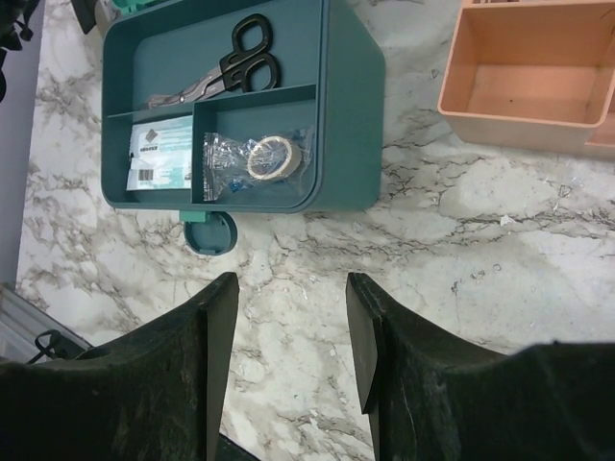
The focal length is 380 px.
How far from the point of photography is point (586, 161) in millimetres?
263

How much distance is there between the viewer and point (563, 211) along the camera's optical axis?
27.0 centimetres

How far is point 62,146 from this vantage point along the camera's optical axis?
1.916 ft

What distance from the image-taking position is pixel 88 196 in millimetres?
553

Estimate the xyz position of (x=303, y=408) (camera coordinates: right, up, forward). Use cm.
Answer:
(-0.6, -17.8, 38.1)

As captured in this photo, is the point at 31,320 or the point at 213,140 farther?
the point at 31,320

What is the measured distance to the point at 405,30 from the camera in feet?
1.058

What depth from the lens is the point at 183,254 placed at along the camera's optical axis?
45.9 centimetres

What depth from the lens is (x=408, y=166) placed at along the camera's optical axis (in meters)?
0.324

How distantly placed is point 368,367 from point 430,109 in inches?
10.54

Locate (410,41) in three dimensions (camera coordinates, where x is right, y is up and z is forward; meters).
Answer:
(0.087, 0.163, 0.321)

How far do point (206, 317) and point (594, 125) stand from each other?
20.9 centimetres

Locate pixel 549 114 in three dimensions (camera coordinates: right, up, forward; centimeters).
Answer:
(17.3, 8.5, 27.0)

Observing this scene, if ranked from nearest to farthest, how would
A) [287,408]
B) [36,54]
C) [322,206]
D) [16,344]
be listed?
[322,206]
[287,408]
[36,54]
[16,344]

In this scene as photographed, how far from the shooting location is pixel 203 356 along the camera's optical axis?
9.5 cm

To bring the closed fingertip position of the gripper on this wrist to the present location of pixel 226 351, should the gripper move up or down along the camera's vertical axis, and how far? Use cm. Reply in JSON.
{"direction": "down", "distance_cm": 2.1}

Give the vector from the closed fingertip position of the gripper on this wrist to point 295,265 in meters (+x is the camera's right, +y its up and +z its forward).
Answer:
(-0.007, -0.015, 0.232)

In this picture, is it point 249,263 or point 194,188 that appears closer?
point 194,188

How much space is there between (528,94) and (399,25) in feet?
0.408

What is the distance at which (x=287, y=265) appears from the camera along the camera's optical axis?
38.6 centimetres

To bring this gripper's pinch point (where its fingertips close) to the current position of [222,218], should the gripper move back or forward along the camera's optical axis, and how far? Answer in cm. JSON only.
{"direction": "forward", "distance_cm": 13.0}

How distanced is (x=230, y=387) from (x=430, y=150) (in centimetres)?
33.1

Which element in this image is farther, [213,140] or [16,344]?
[16,344]

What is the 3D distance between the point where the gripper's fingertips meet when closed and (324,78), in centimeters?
13.2

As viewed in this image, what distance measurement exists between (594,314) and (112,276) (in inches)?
21.48

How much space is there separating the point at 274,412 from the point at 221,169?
0.890ft

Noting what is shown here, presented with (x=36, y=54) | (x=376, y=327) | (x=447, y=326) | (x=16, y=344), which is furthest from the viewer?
(x=16, y=344)
